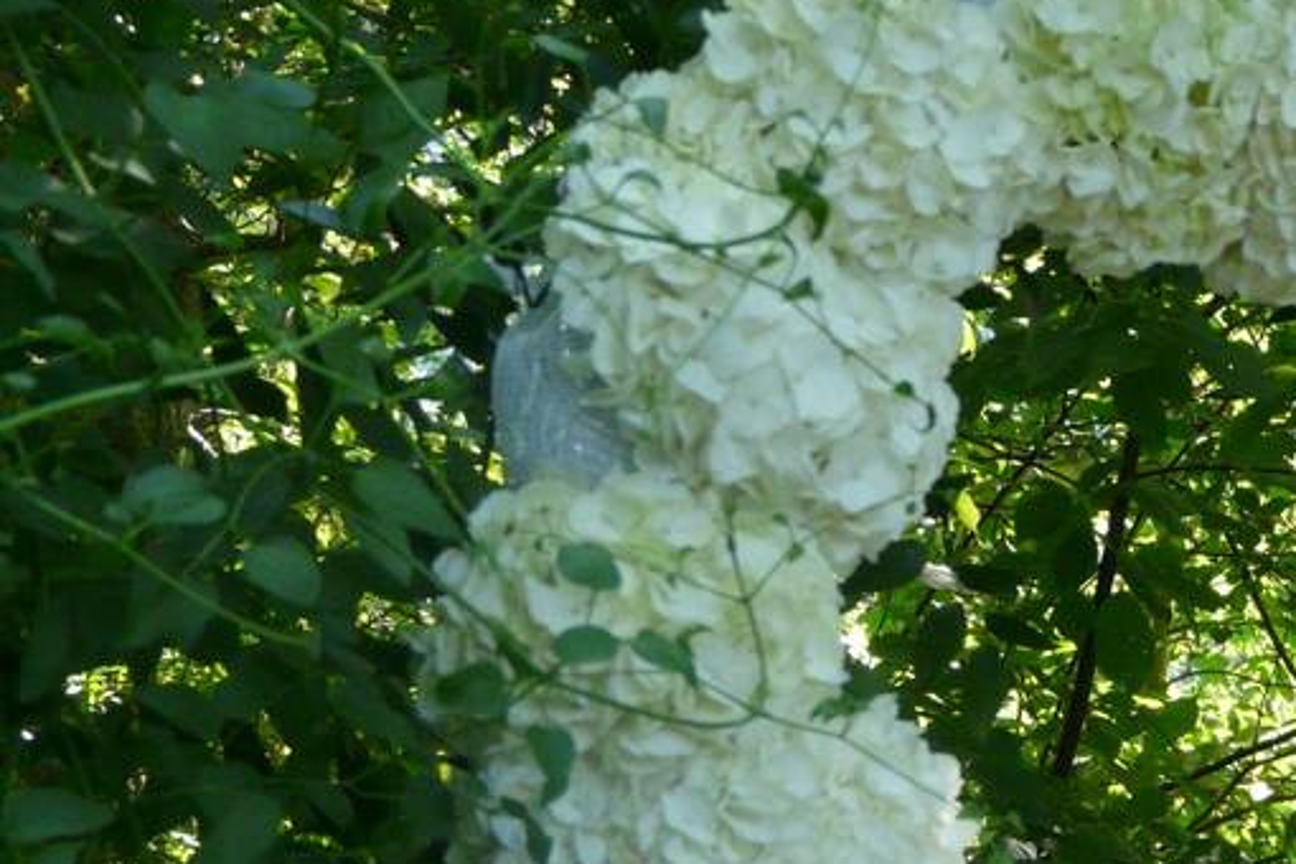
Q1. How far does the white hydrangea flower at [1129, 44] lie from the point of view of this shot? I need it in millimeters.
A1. Around 1921 millimeters

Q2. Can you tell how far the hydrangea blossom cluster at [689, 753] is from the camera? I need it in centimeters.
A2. Around 180.6 centimeters

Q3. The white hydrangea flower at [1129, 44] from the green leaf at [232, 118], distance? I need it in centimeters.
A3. Around 42.5 centimeters

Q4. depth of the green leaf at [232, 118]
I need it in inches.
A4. Around 65.2 inches

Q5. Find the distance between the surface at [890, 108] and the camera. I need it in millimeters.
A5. Around 1876 millimeters

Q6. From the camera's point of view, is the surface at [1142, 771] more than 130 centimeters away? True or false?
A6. True

